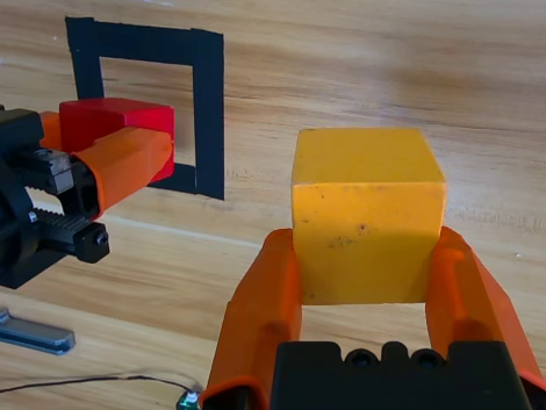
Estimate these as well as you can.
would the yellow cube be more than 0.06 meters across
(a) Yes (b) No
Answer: (b)
